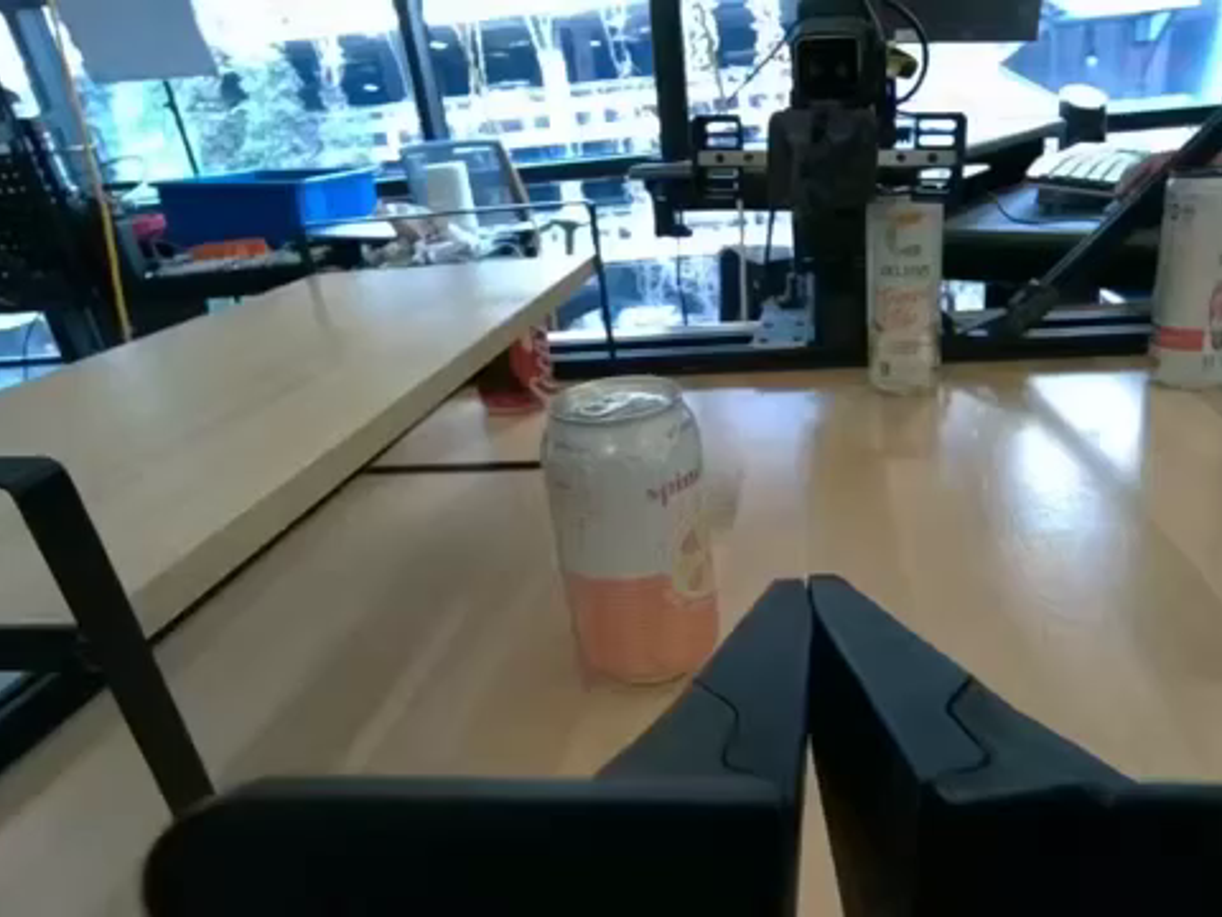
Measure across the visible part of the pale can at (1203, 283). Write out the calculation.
Physical span: about 15.8 cm
Edge pixels: (1190, 388), (1218, 166)
Span in the image = sqrt((1218 - 1190)^2 + (388 - 166)^2) = 224 px
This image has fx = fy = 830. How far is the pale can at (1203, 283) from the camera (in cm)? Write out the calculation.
Distance = focal length * physical span / span in the image = 830 * 15.8 / 224 = 58.5 cm
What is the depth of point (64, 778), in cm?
33.3
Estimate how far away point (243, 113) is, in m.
3.236
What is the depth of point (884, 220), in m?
0.610
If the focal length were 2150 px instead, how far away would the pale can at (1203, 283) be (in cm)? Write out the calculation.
Distance = focal length * physical span / span in the image = 2150 * 15.8 / 224 = 151.7 cm
